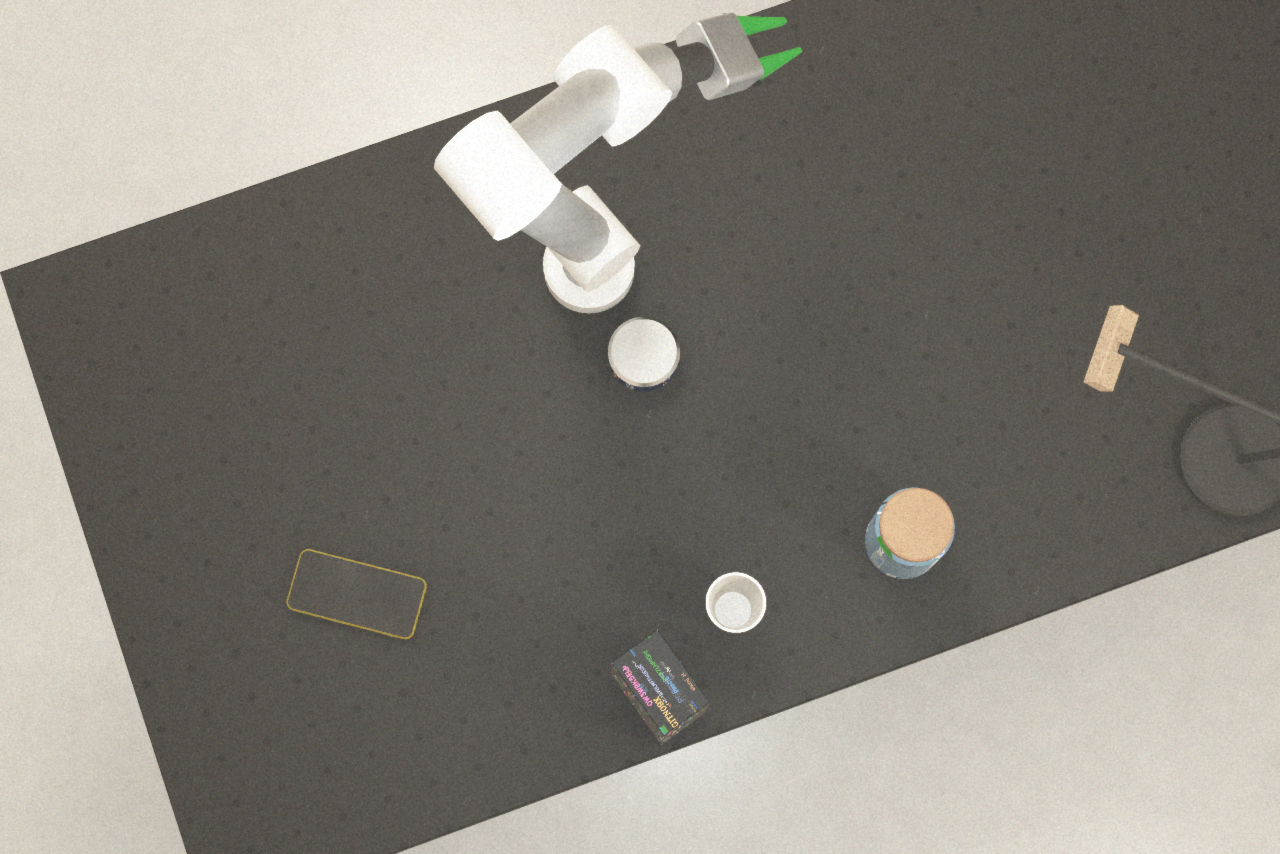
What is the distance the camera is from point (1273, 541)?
3498 mm

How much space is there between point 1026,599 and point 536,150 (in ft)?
2.901

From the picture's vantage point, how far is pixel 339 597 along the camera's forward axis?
2678 mm

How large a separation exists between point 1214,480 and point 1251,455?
5.4 cm

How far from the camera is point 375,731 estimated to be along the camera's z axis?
2657 millimetres

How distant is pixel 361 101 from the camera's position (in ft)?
11.881

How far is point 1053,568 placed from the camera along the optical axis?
269.9cm

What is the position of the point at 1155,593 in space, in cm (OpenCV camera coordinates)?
(77.9, 25.2, 348.1)

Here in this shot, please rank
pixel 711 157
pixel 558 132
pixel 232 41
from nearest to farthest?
pixel 558 132 → pixel 711 157 → pixel 232 41

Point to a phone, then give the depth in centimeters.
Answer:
(356,594), 267.9 centimeters

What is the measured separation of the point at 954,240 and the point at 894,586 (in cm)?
42.7

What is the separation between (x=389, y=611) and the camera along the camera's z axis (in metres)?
2.675

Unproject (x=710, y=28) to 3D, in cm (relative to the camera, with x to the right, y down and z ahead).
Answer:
(7.4, -41.7, 241.4)

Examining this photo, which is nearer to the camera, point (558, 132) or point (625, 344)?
point (558, 132)

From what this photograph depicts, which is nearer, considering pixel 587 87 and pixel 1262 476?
pixel 587 87

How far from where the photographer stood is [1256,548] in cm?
349.6

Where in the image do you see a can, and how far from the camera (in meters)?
(643, 354), 2.709 meters

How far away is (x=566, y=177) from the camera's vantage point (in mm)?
2786

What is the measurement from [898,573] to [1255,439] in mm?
458
